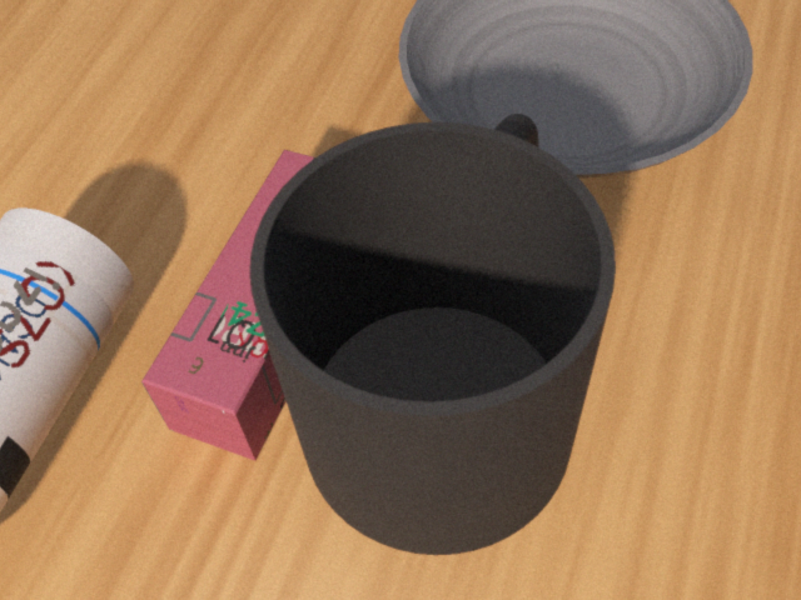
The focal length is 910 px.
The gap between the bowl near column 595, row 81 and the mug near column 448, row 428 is 1.8 cm.
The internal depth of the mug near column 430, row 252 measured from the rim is 8.3 cm.
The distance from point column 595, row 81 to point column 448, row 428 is 21.7 cm.
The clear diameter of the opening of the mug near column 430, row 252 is 7.9 cm.
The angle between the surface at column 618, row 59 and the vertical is 90 degrees.
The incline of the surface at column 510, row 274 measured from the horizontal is 90 degrees.
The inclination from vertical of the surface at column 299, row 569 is 90 degrees.
